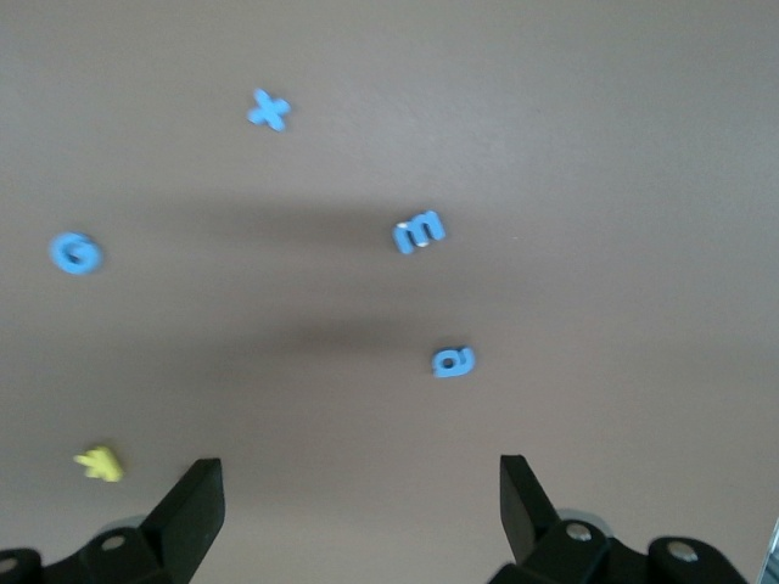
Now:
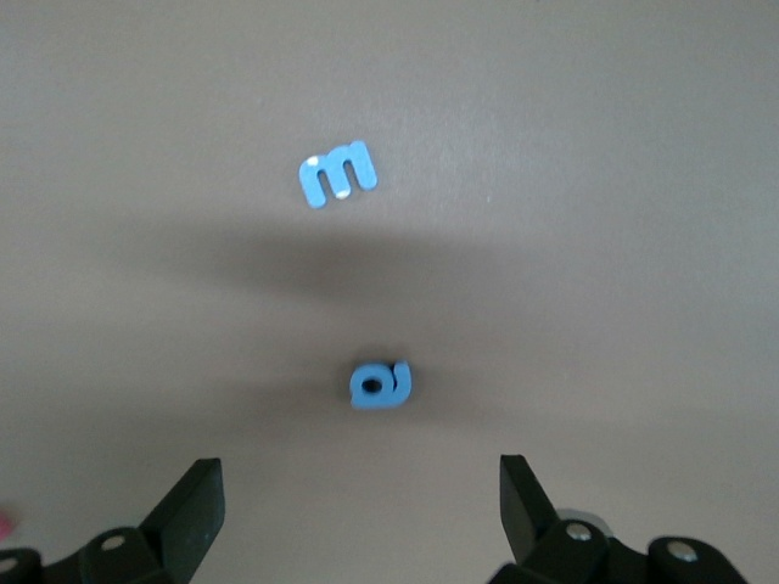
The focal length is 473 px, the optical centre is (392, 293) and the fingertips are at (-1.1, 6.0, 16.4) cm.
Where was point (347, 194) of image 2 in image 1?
[426, 244]
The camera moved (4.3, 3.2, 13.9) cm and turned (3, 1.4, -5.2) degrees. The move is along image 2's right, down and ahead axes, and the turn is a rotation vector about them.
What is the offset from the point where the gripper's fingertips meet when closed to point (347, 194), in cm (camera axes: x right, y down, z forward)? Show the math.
Same point in image 1: (426, 244)
Lens distortion: small
With the camera's turn undone = (426, 244) rotated by (-3, -1.4, 5.2) degrees = (417, 272)
Shift in y = 272 − 194 = 78 px
Pixels from centre = 272 − 293 = -21 px
Depth = (focal length × move down − pixels from centre × move ahead) ÷ shift = (473 × 3.2 − (-21) × 13.9) ÷ 78 = (1513.6 − (-291.9)) ÷ 78 = 1805.5 ÷ 78 = 23.1 cm
Right of the camera = (x − centre x) × depth ÷ focal length = (347 − 392) × 23.1 ÷ 473 = -2.2 cm
Down from the camera = (y − centre y) × depth ÷ focal length = (194 − 293) × 23.1 ÷ 473 = -4.8 cm
Offset = (right, down, depth) − fingertips = (-2.2, -4.8, 23.1) − (-1.1, 6.0, 16.4) = (-1.1, -10.8, 6.7) cm
Between the fingers? no
